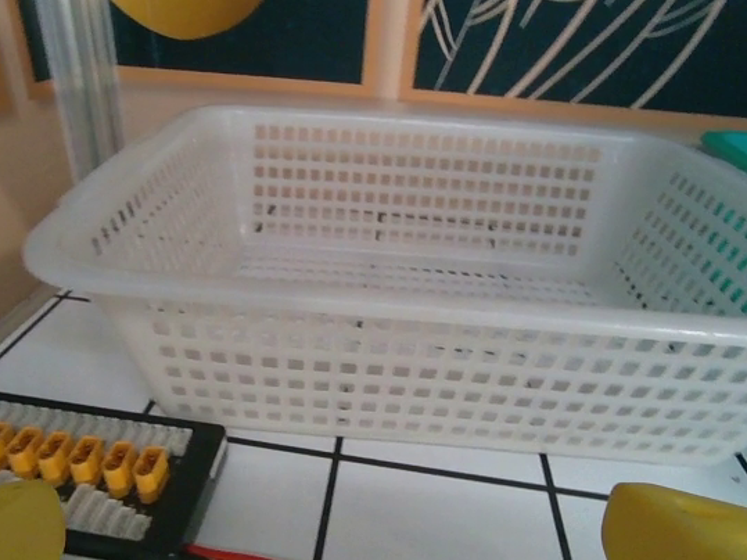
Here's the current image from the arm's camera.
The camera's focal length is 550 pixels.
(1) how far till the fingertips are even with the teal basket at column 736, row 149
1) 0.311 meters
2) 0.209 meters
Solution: 1
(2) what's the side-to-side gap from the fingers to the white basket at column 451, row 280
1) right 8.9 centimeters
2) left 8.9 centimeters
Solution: 1
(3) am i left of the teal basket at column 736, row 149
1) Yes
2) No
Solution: 1
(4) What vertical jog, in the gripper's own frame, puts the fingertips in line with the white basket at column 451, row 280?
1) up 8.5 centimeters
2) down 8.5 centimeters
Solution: 2
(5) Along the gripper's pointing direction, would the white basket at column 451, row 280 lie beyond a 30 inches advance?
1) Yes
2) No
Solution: 2
